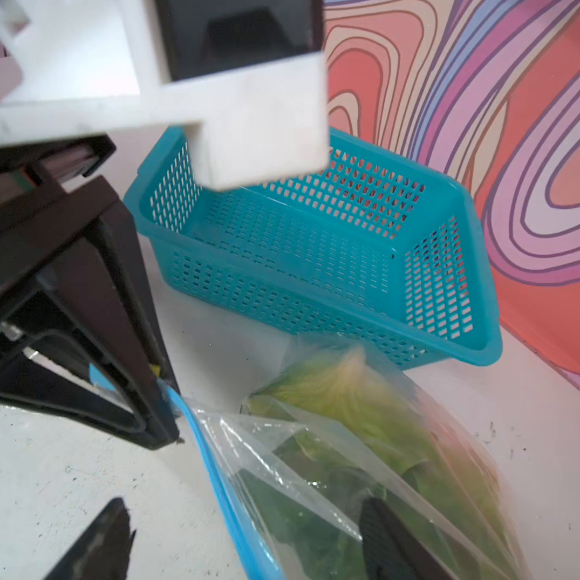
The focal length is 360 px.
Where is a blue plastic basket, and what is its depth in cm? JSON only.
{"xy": [348, 250], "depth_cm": 50.5}
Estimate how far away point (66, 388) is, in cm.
13.5
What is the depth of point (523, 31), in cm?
38.9
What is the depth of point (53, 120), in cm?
7.3
